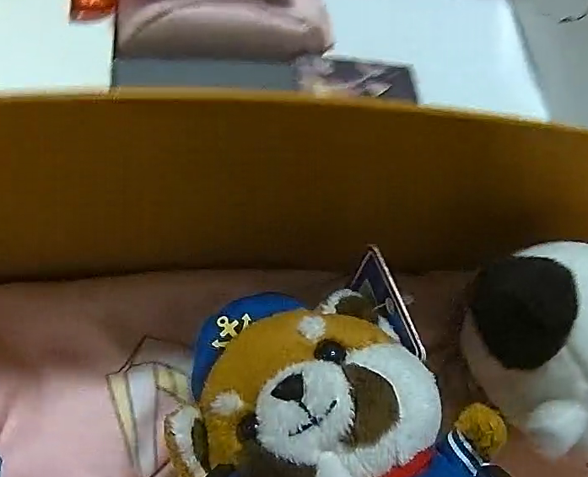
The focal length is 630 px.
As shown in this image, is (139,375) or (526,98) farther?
(526,98)

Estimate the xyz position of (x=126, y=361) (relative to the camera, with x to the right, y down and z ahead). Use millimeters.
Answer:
(-57, 40, 204)

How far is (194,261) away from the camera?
0.724 feet

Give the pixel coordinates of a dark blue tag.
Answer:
(384, 294)

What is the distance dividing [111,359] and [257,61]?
13.0 cm

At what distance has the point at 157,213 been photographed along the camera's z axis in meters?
0.184

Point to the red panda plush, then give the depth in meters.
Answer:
(329,433), 0.136 meters

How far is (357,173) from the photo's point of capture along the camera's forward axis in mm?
175

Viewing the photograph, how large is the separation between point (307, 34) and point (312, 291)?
0.344 ft

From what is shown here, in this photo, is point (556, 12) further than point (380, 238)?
Yes

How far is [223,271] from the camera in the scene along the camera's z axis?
0.225 meters

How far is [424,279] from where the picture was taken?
9.96 inches

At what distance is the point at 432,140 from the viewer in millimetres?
162

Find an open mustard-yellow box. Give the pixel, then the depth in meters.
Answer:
[295,189], 0.182 meters

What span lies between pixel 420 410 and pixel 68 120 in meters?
0.106

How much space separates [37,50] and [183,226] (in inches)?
3.97

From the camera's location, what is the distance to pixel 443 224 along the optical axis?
0.213 meters

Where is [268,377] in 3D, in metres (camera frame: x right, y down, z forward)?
(-0.006, 0.033, 0.148)

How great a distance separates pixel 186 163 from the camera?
16.1cm

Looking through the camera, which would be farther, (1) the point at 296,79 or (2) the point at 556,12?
(2) the point at 556,12
